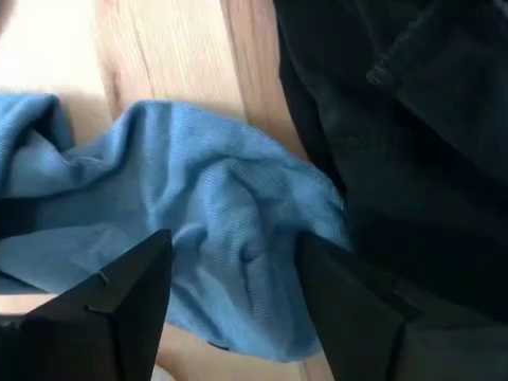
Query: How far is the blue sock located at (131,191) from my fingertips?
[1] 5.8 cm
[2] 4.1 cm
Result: 2
